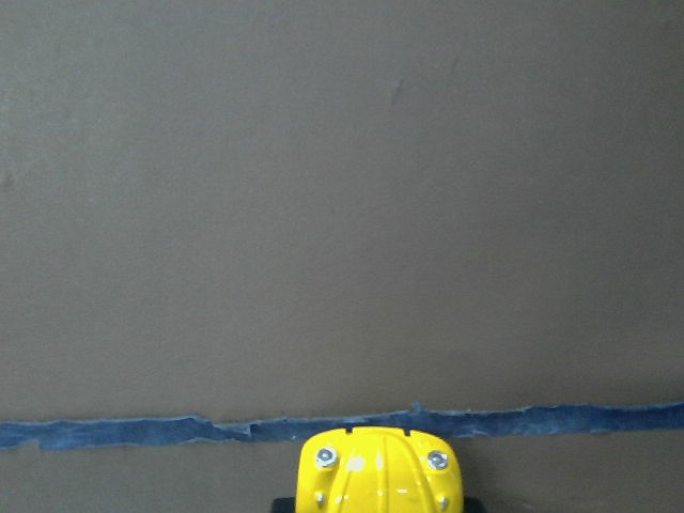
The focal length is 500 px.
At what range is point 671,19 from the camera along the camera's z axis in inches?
6.47

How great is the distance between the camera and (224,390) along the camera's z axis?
6.32 inches

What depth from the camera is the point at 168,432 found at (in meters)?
0.160

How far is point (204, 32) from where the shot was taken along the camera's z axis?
158 millimetres

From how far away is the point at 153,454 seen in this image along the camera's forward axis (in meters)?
0.160

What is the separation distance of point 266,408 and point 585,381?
4.15 inches

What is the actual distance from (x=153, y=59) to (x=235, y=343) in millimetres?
94

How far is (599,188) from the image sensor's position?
164 mm

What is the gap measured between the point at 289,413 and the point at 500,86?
0.416ft

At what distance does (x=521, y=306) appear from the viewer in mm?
164

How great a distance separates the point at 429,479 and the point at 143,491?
0.092 meters

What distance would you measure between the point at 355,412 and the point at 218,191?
84 mm

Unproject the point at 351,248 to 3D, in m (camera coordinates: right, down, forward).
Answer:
(0.003, -0.004, 0.161)

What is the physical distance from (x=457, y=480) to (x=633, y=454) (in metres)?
0.069

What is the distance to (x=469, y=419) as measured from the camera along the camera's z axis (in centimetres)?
16.4

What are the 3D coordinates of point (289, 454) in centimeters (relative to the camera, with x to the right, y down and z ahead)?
(-1.7, 6.3, 16.2)

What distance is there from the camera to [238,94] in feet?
0.522

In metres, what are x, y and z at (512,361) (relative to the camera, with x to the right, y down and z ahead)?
(0.056, 0.034, 0.164)
